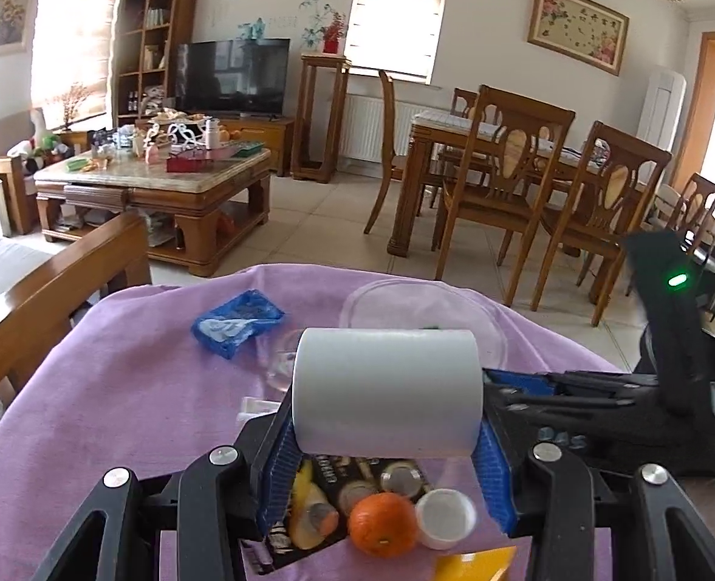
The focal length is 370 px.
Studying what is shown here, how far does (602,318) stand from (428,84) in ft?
8.01

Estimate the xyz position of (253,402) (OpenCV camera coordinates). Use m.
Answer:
(-0.076, 0.080, 0.254)

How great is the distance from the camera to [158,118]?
1.89m

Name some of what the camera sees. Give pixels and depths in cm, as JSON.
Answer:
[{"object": "white roll", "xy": [388, 393], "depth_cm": 9.5}]

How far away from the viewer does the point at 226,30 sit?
9.609 ft

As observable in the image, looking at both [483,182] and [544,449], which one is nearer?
[544,449]

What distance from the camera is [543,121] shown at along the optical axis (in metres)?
1.28

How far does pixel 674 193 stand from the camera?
2179mm

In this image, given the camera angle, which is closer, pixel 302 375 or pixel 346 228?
pixel 302 375

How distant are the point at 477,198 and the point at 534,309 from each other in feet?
2.18

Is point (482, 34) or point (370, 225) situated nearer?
point (370, 225)

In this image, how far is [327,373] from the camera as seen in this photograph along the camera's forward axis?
97mm

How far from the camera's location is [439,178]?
1990 mm

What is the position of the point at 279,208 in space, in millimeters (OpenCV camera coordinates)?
(-540, -556, 2490)

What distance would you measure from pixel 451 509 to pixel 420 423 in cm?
14.5

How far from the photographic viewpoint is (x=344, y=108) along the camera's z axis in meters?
3.08

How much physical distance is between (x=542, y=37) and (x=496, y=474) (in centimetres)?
369.9

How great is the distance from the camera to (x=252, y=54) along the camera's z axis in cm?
280.2
